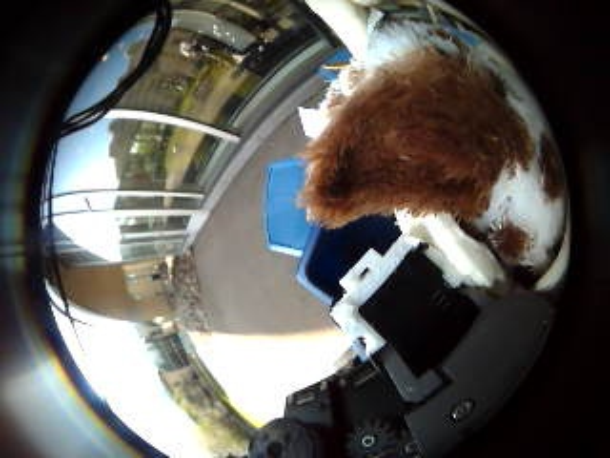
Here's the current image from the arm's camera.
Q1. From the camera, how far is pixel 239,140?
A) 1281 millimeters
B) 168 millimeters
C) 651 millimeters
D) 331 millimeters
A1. A

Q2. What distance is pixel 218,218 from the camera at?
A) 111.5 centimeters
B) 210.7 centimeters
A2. B

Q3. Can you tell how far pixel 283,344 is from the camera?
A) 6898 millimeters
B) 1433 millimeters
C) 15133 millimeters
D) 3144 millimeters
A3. B

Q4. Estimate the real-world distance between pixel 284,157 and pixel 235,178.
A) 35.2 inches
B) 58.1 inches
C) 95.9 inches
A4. A

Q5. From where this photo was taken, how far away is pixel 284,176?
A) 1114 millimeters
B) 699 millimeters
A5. B

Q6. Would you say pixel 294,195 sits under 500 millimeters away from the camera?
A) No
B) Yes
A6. A

